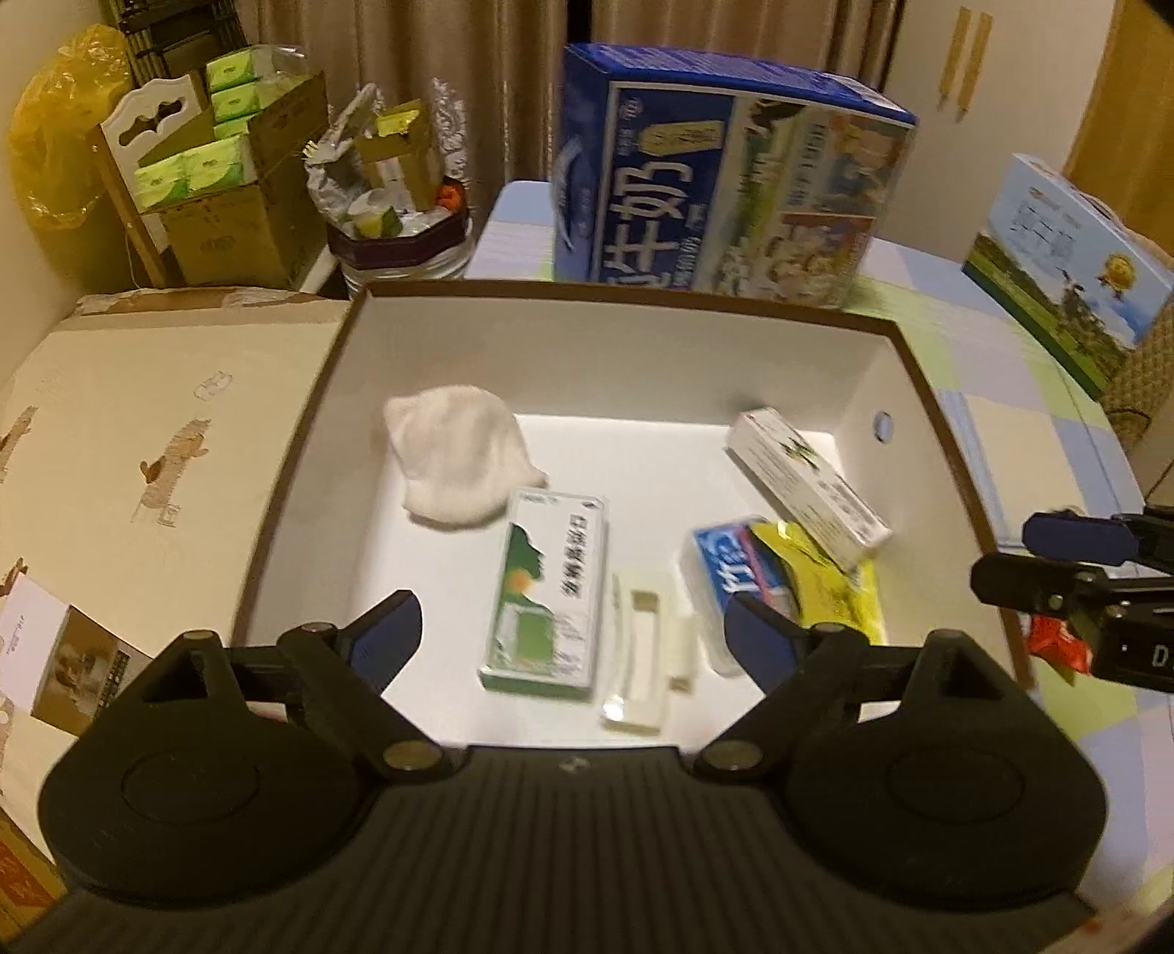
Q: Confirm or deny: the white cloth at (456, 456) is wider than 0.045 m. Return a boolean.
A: True
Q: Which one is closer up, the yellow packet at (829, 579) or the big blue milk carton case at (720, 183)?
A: The yellow packet
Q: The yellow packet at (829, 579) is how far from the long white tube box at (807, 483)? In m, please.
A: 0.065 m
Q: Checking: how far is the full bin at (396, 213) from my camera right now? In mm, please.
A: 938 mm
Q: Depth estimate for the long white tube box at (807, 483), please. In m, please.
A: 0.323 m
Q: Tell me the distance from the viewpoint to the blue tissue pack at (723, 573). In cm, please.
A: 29.3 cm
